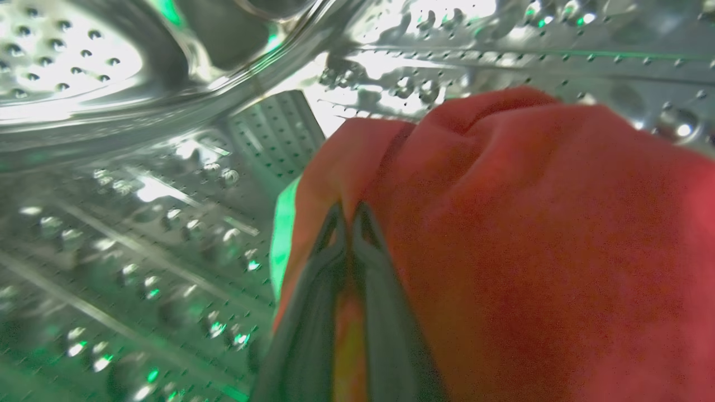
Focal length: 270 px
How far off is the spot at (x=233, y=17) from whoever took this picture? 21.5 centimetres.
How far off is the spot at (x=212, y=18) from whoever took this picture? 21.3 centimetres.
